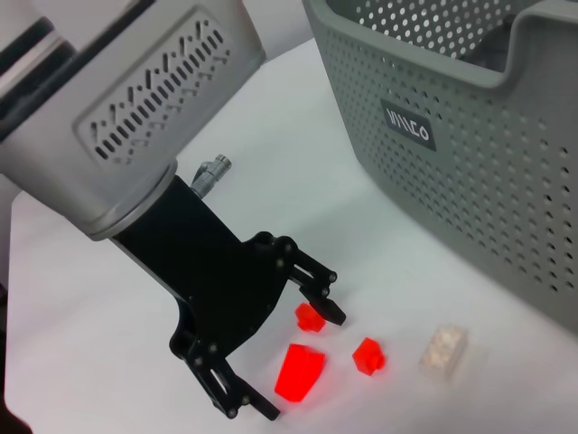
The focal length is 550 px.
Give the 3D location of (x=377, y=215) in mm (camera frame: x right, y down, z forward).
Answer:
(67, -3, 442)

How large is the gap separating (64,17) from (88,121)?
0.559 meters

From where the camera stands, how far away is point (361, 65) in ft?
1.166

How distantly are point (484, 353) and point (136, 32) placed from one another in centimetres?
25.1

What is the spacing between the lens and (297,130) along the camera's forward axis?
23.41 inches

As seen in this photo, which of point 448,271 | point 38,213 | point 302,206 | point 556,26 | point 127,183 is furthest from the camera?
point 38,213

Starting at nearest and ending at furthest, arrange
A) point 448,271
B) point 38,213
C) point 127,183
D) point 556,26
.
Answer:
point 556,26, point 127,183, point 448,271, point 38,213

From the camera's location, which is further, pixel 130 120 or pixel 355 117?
pixel 355 117

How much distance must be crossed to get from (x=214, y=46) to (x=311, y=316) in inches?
8.11

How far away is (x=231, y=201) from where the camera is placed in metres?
0.534

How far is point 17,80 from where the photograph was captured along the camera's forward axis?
192 mm

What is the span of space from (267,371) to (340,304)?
0.068m

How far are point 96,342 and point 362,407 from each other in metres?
0.237

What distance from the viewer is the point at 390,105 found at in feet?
1.129

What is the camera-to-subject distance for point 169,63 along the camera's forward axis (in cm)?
21.3

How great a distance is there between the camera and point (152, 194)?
0.750 ft

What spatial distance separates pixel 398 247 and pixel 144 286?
0.225 meters

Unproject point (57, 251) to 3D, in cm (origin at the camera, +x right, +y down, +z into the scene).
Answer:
(-24.9, 3.4, 57.9)

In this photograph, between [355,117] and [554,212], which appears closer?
[554,212]

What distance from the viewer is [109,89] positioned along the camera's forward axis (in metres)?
0.203

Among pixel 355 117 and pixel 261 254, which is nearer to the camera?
pixel 261 254

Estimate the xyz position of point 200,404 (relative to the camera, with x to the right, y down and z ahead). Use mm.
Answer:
(-62, 122, 363)

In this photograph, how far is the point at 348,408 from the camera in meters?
0.323
